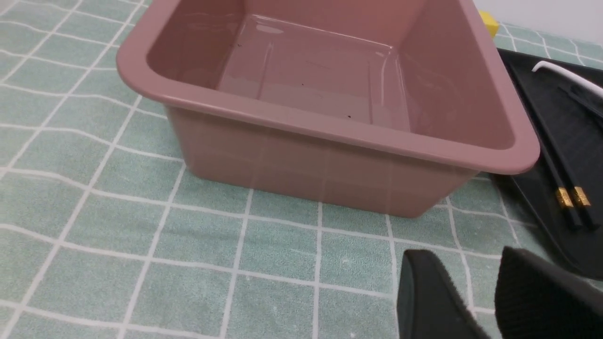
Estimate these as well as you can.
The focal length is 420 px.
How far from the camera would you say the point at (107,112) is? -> 30.1cm
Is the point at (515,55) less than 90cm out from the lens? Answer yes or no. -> Yes
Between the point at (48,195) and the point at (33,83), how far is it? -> 10.9cm
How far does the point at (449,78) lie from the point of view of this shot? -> 32.6cm
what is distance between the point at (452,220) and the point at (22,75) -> 32.5cm
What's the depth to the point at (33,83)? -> 30.6cm
